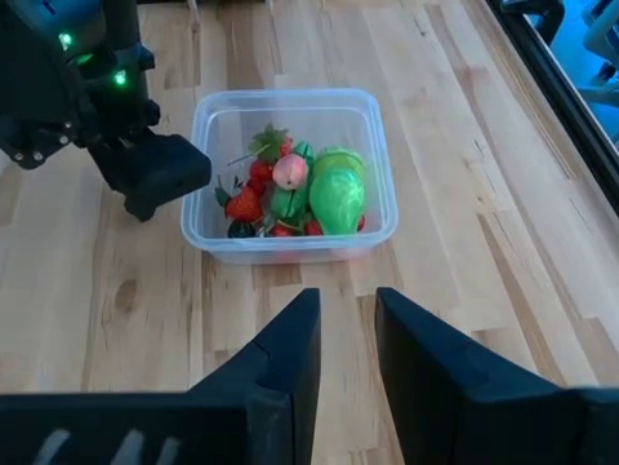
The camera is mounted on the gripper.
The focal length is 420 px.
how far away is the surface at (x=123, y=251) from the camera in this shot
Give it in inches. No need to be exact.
Approximately 15 inches.

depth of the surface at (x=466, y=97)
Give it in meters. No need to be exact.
Approximately 0.49 meters.

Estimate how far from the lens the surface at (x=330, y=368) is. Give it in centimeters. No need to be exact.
Approximately 33 centimeters.

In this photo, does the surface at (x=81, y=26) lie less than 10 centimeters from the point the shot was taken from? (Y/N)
N.

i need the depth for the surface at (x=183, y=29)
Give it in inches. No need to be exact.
Approximately 22 inches.

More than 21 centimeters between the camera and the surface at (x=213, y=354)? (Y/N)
Y.

